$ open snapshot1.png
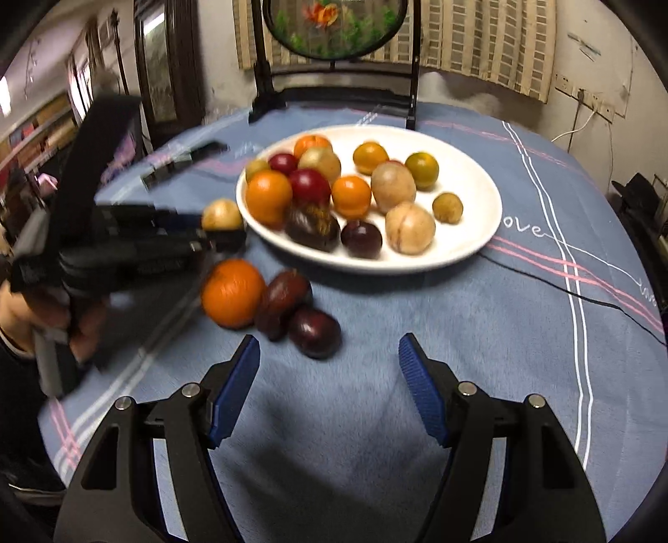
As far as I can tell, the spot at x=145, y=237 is 107 millimetres from the camera.
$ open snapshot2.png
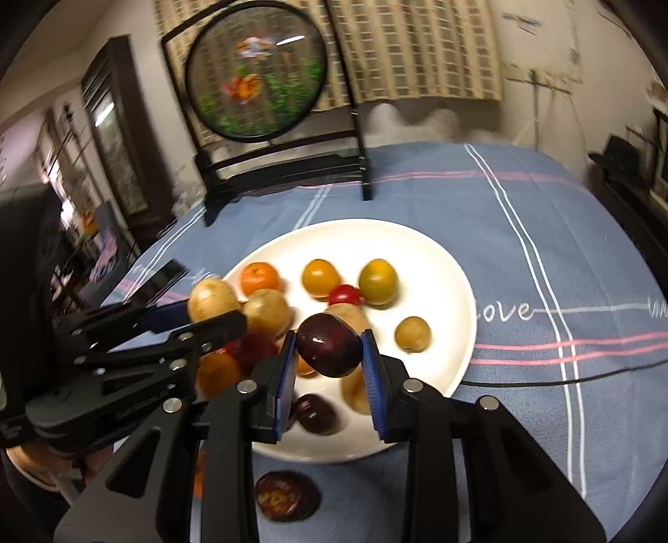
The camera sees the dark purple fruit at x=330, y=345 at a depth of 98 millimetres.
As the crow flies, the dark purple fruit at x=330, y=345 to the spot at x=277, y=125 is 449 millimetres.
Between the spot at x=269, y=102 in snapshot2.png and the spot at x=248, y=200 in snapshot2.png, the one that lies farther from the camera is the spot at x=248, y=200 in snapshot2.png.
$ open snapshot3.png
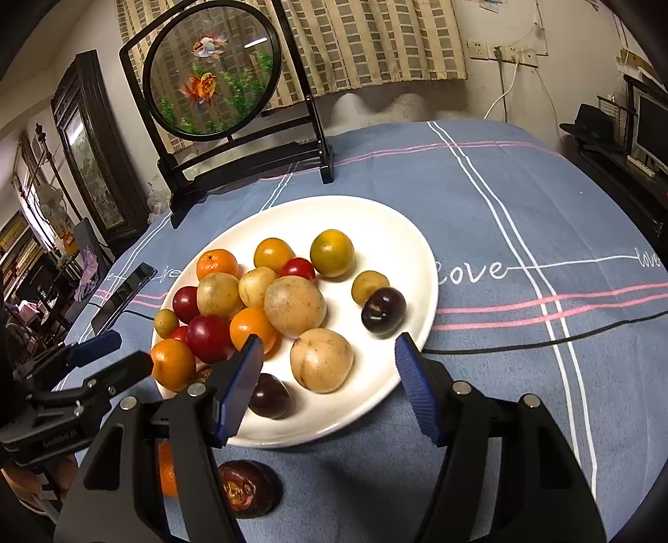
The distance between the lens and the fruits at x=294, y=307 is 166 millimetres.
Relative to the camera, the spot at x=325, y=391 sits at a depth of 142 millimetres.
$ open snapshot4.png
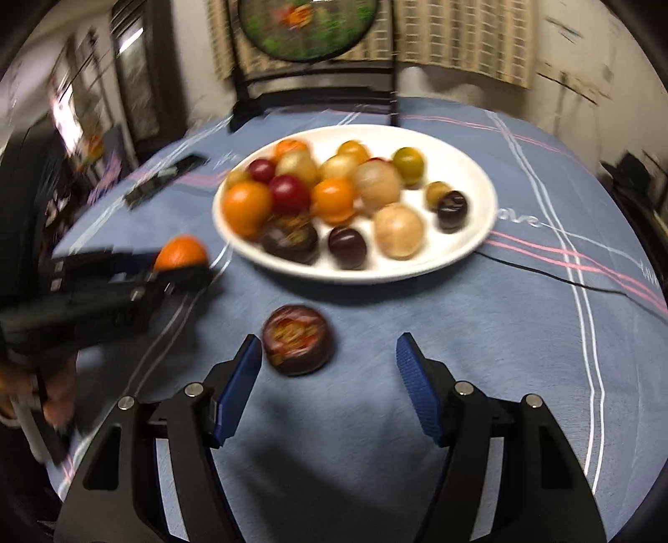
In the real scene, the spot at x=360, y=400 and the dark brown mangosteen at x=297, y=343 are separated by 45 millimetres, point to point.
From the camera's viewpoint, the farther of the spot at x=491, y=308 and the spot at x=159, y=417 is the spot at x=491, y=308.
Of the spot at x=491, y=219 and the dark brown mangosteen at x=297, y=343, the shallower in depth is the dark brown mangosteen at x=297, y=343.
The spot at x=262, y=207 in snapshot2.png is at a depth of 462 millimetres.
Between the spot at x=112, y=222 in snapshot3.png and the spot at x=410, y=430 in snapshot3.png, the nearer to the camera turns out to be the spot at x=410, y=430 in snapshot3.png.
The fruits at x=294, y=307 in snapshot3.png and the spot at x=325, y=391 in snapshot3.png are 57 millimetres apart.
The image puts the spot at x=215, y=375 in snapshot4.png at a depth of 83 millimetres.
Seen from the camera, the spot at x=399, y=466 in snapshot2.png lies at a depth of 130 millimetres.
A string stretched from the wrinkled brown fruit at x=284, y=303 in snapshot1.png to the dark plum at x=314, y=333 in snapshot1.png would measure 23 millimetres.
